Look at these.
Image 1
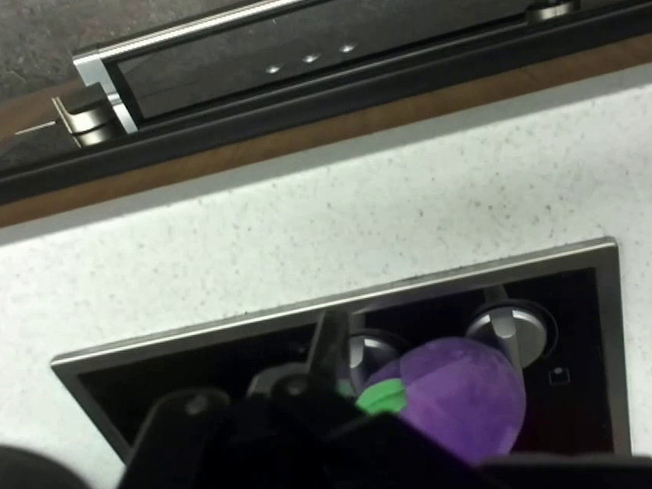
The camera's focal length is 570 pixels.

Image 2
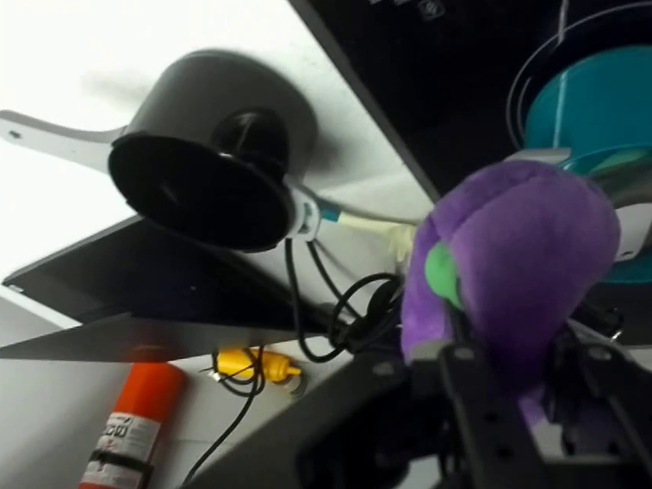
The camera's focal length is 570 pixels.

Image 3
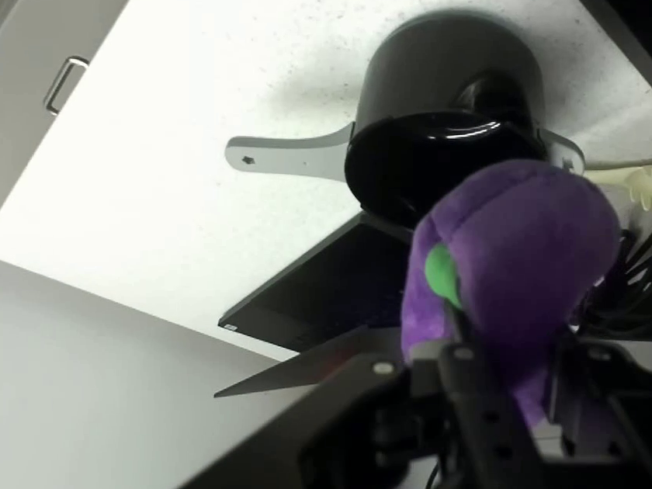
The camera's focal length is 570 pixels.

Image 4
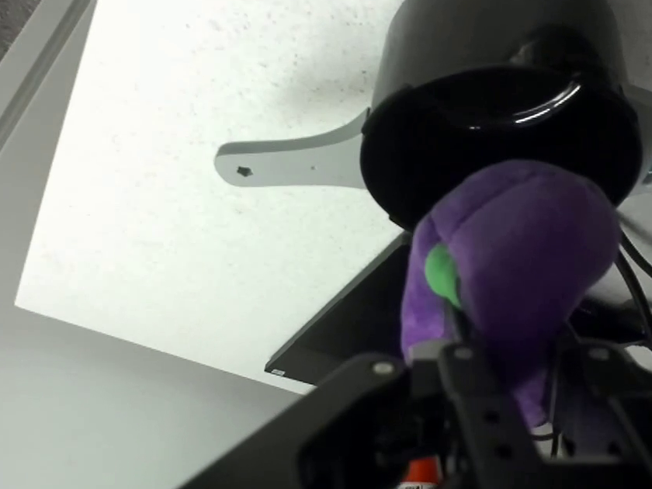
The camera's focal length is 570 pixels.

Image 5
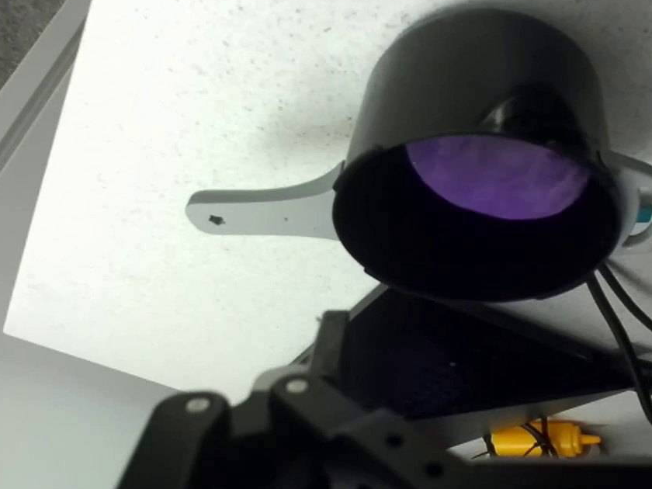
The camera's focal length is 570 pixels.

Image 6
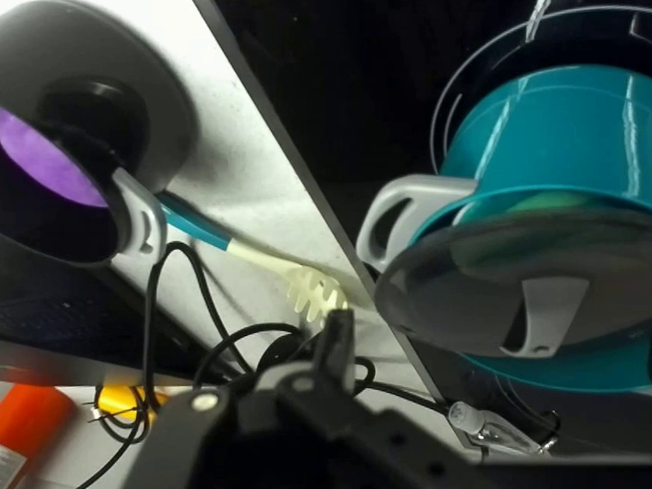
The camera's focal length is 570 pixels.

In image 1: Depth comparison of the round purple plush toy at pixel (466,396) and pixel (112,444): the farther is pixel (112,444).
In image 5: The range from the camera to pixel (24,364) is 73.0 cm.
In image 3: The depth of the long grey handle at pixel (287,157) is 33.2 cm.
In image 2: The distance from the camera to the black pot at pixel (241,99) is 34.6 cm.
